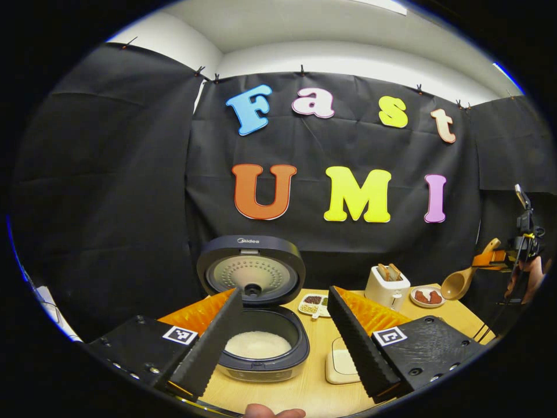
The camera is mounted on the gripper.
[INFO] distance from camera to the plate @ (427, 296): 51.9 cm
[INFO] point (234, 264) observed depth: 32.9 cm
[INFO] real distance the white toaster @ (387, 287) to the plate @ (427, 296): 32.4 cm
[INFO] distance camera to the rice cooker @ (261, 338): 37.3 cm
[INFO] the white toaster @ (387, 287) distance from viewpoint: 48.2 cm
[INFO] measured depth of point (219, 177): 87.3 cm
